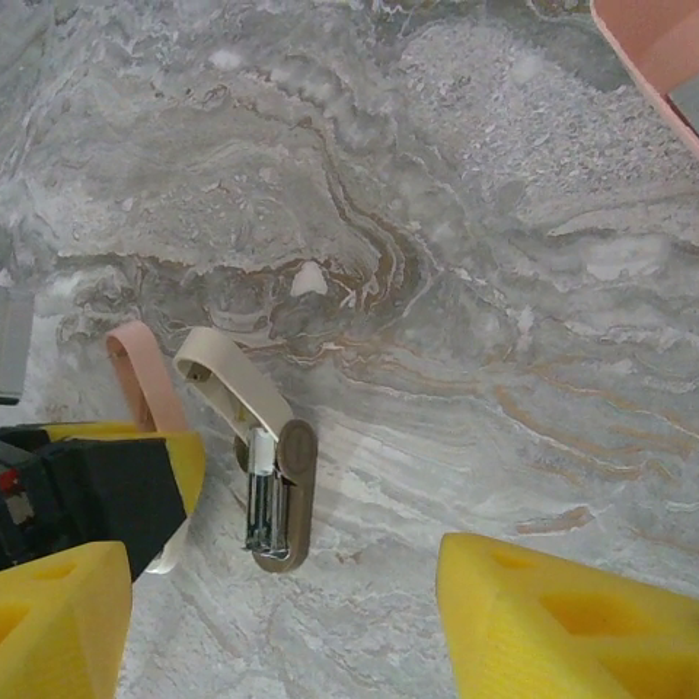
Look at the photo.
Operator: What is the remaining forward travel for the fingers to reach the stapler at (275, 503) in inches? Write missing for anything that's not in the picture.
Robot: 4.7
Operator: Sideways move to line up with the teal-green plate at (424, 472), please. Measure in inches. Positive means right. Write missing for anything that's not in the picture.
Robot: missing
